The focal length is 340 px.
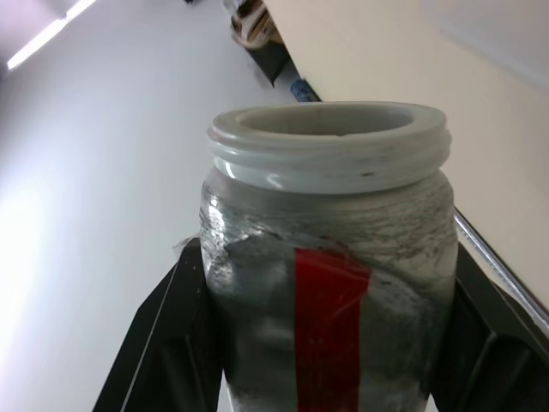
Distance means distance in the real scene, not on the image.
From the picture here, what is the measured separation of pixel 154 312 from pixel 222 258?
0.056 ft

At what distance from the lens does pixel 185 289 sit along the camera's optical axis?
0.07 meters

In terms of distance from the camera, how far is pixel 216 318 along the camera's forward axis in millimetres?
67

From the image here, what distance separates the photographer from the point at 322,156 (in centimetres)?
5.3

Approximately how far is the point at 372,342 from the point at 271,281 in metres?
0.02

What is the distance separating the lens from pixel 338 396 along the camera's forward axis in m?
0.06

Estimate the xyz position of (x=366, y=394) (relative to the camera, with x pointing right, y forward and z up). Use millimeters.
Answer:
(18, 63, -36)

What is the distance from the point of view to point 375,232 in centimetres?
5.6

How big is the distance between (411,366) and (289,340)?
0.079 feet

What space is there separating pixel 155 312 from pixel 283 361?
2.6cm

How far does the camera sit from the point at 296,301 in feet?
0.19

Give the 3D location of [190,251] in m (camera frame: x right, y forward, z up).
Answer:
(-0.019, 0.077, -0.011)

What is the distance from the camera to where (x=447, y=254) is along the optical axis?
0.06 meters

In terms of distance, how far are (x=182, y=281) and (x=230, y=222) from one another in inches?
0.74

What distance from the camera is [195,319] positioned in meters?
0.06

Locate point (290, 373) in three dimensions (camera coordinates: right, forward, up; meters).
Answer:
(0.003, 0.063, -0.032)

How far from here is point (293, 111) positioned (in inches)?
3.08
